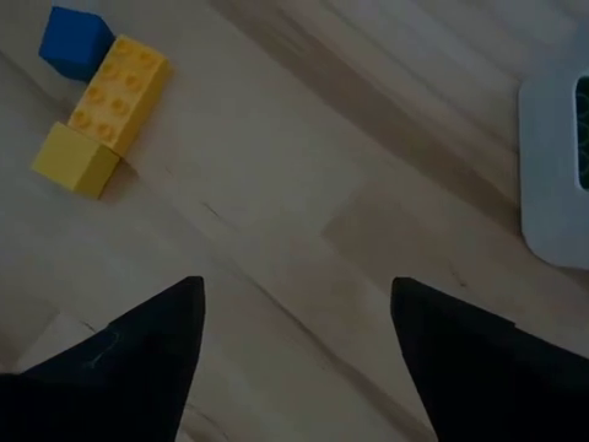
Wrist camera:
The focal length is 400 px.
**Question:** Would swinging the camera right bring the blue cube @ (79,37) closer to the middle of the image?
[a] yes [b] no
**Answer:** b

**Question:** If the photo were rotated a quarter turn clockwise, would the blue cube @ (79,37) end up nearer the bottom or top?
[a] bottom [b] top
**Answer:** b

